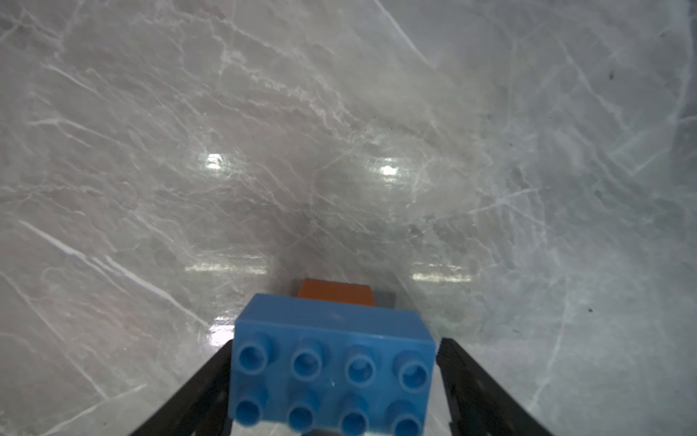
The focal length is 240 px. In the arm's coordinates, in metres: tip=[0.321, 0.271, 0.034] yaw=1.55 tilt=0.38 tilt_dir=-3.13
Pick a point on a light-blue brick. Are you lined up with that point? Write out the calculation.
Light-blue brick: at (331, 377)
Going straight down, the gripper lands at: (342, 352)
Offset right in the image ≈ -0.003 m
Offset up in the image ≈ 0.005 m, after correcting for the viewing angle (in raw pixels, the point is below the landing spot)
Image right, in the arm's axes = (cos(yaw), sin(yaw)) = (cos(1.55), sin(1.55)) = (0.021, 1.000)
Image up, in the arm's axes = (-sin(yaw), cos(yaw)) = (-1.000, 0.021)
Move = offset right × image right + offset up × image up = -0.003 × (0.021, 1.000) + 0.005 × (-1.000, 0.021) = (-0.005, -0.003) m
New position = tip + move = (0.321, 0.271) + (-0.005, -0.003) = (0.316, 0.268) m
Length of the move = √((-0.005)² + (-0.003)²) = 0.006 m
Lined up (within 0.02 m)? 0.006 < 0.02, so yes
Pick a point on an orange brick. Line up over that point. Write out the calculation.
Orange brick: at (335, 293)
Going straight down, the gripper lands at: (342, 352)
Offset right in the image ≈ -0.003 m
Offset up in the image ≈ 0.017 m
Image right, in the arm's axes = (cos(yaw), sin(yaw)) = (cos(1.55), sin(1.55)) = (0.021, 1.000)
Image up, in the arm's axes = (-sin(yaw), cos(yaw)) = (-1.000, 0.021)
Move = offset right × image right + offset up × image up = -0.003 × (0.021, 1.000) + 0.017 × (-1.000, 0.021) = (-0.017, -0.003) m
New position = tip + move = (0.321, 0.271) + (-0.017, -0.003) = (0.304, 0.268) m
Length of the move = √((-0.017)² + (-0.003)²) = 0.017 m
Lined up to begin with (within 0.02 m)? 0.017 < 0.02, so yes
